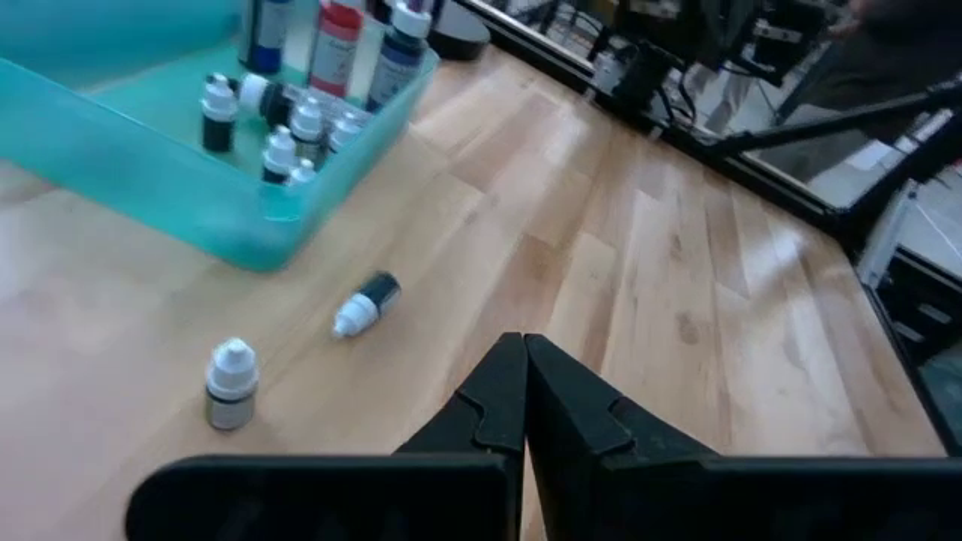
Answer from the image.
Input: Tell me the horizontal and vertical moves to align the end effector with the bottle at x=232, y=373. Report lengths in centimetres. Roughly is fine.
Output: 11 centimeters to the left, then 5 centimeters down
Input: Please tell me the depth of the bottle at x=232, y=373 as seen from the camera. Report lengths in centimetres. Roughly is fine.
Output: 19 centimeters
